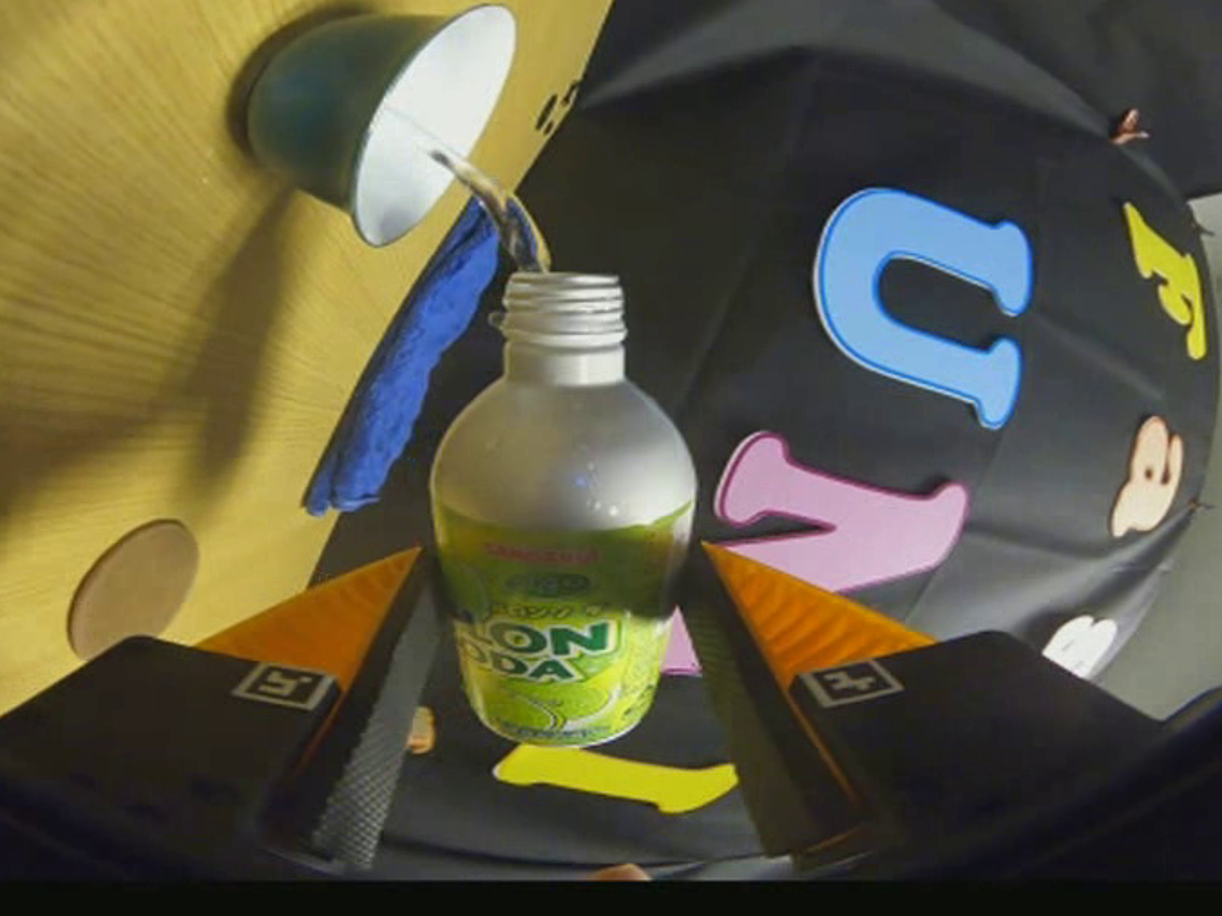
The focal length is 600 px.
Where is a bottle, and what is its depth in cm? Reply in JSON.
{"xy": [562, 475], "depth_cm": 11.4}
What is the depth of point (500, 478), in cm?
11.6
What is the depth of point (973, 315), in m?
0.54
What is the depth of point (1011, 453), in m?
0.53
